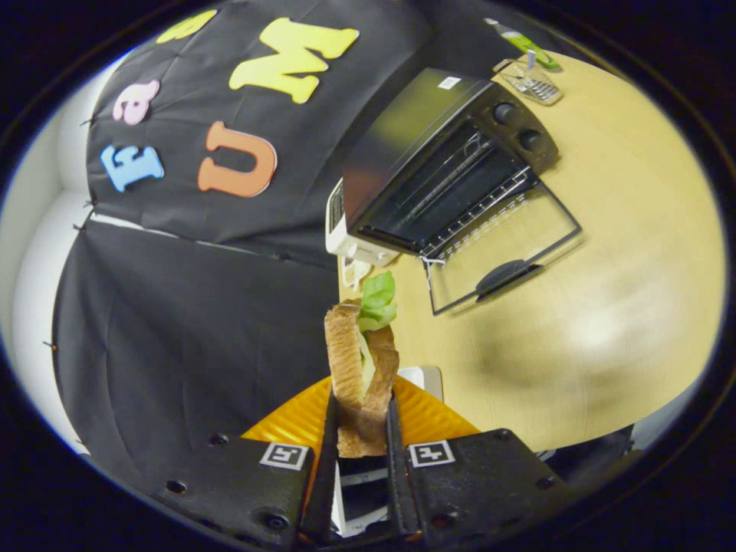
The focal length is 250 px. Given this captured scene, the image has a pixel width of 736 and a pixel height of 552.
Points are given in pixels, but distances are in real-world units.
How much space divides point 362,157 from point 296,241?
0.640 m

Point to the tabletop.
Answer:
(631, 268)

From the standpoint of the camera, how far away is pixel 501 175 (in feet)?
1.021

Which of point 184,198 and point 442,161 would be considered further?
point 184,198

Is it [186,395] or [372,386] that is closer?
[372,386]

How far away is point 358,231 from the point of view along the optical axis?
1.325 feet

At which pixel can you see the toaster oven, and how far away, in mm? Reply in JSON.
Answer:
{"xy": [447, 169], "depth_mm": 302}

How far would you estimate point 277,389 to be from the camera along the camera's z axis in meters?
0.911

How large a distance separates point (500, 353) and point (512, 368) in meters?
0.034

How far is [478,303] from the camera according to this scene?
1.265 feet

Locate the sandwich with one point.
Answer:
(361, 368)

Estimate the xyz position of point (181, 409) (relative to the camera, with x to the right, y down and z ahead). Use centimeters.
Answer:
(-77.1, 62.2, 67.4)

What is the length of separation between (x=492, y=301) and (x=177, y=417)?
1.201m

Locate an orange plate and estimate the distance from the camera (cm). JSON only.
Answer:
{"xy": [428, 418], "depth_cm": 8.8}

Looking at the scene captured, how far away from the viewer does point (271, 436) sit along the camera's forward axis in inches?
2.79

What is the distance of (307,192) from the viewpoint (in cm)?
81.4

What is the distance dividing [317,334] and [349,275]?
1.497 feet

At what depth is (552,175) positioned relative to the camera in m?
0.292

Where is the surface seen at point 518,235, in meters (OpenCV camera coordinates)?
(0.242, -0.076, 0.348)

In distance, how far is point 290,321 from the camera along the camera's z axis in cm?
103.8

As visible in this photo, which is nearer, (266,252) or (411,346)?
(411,346)
